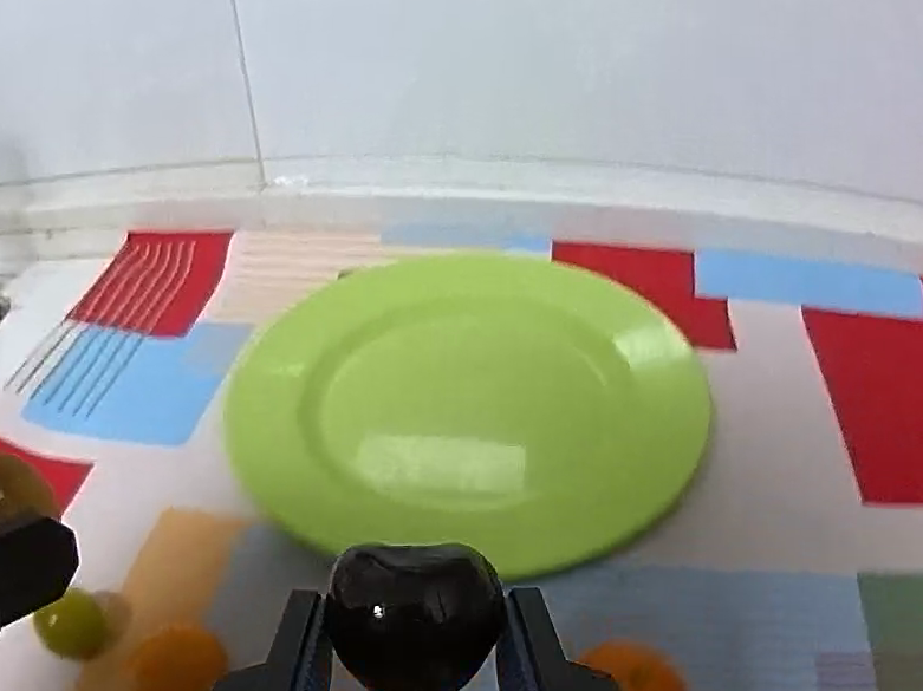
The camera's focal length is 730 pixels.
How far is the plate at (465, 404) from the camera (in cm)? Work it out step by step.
True span ~ 22.2 cm
Edge pixels: (230, 373), (709, 447)
Apparent span = sqrt((709 - 230)**2 + (447 - 373)**2) = 485 px
Distance from the camera = focal length * true span / apparent span = 730 * 22.2 / 485 = 33.4 cm
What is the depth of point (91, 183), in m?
0.48
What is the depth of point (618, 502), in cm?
27.4
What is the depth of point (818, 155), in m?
0.37
